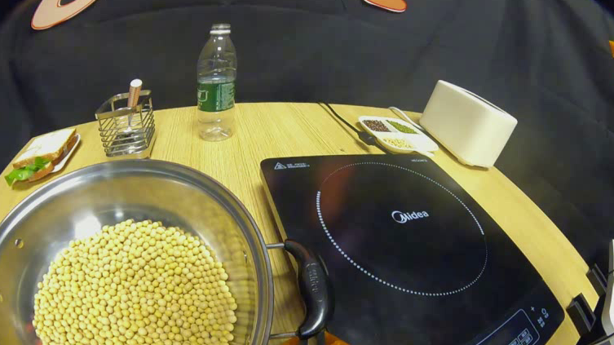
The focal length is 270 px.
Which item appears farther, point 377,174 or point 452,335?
point 377,174

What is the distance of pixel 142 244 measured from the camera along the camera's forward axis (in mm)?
206

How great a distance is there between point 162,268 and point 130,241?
52 mm

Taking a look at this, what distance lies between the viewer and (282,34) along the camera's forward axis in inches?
23.47

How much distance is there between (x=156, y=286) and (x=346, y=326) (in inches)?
6.35

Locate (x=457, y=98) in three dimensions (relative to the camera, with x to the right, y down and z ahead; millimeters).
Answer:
(329, -203, 495)

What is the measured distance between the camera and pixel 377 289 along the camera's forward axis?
0.574 ft

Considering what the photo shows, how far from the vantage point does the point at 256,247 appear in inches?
6.62

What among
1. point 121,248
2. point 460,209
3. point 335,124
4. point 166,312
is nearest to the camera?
point 166,312

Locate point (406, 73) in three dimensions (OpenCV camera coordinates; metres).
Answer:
(0.298, -0.356, 0.712)

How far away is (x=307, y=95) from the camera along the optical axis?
719 millimetres

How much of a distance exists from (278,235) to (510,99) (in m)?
0.865

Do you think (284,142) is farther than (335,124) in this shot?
No

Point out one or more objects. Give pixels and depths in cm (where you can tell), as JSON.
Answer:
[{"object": "pot", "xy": [121, 287], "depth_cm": 16.4}, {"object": "induction cooktop", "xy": [407, 250], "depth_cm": 21.3}, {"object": "plate", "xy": [65, 157]}]

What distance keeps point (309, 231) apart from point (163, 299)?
0.144 m

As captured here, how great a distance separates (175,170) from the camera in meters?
0.224

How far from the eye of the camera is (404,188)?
295 millimetres

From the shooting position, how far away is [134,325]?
0.139 m
